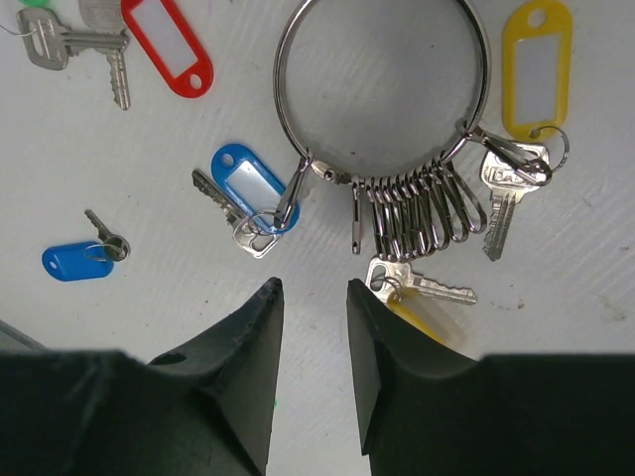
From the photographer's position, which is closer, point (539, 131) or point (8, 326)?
point (539, 131)

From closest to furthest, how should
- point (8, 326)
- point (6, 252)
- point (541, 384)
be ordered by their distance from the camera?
point (541, 384) → point (6, 252) → point (8, 326)

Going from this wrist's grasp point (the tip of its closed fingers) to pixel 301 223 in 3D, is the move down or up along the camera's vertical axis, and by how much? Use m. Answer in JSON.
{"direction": "up", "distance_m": 0.026}

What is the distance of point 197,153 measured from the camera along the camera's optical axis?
182 millimetres

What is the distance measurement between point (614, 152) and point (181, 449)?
175 millimetres

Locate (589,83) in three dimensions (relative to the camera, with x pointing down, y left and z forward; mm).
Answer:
(-57, -99, 139)

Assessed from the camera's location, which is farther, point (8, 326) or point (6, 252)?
point (8, 326)

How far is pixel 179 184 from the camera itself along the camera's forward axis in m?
0.191

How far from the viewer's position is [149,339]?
0.788 feet

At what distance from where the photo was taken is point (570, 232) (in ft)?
0.534

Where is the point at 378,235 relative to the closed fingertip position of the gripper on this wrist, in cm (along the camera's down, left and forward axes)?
(-2.0, -2.8, 2.5)

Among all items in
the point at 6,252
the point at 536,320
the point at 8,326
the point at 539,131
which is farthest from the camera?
the point at 8,326

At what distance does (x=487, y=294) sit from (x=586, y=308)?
0.044m

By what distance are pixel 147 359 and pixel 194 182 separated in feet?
0.430

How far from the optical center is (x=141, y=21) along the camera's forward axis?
0.159 meters

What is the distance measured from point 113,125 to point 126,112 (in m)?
0.010

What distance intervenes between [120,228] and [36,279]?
8.0cm

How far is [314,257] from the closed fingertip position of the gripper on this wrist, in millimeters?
44

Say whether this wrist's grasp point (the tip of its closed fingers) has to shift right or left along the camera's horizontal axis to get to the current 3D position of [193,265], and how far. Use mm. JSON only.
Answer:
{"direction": "left", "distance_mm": 66}

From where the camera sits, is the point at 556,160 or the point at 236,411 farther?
the point at 556,160

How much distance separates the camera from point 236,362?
0.071 metres

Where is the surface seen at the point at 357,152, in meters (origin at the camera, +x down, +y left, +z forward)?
(-0.038, -0.017, 0.167)

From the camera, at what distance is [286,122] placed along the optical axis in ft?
0.539

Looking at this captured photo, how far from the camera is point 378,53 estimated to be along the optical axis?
0.149 m

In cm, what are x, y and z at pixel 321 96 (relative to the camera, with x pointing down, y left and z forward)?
(-6.0, -0.1, 16.0)

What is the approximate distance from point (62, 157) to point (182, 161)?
2.70 inches

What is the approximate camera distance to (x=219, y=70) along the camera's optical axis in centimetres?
16.4
